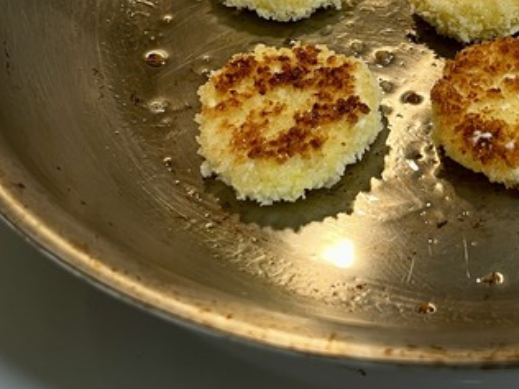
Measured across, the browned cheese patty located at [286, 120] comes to 52 millimetres.
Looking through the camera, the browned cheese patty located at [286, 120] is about 381 millimetres away.
